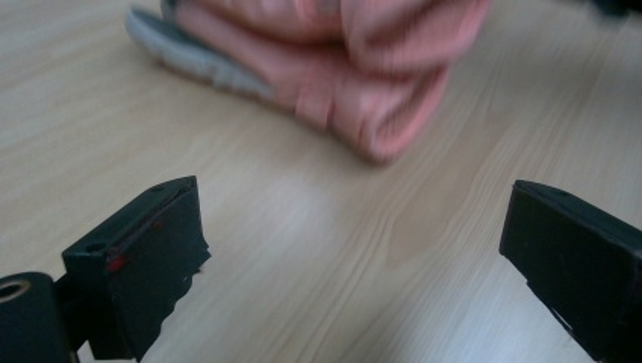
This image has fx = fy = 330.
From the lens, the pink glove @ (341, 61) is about 7in away.
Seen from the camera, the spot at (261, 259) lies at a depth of 6in.
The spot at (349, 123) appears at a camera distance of 7in.
